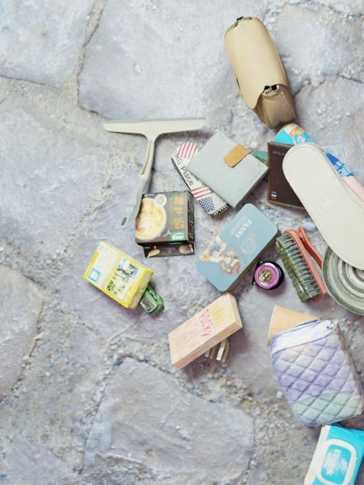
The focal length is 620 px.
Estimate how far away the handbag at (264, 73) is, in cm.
117.1
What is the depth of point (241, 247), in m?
1.18
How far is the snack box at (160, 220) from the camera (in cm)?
125.2
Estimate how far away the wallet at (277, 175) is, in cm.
117.6
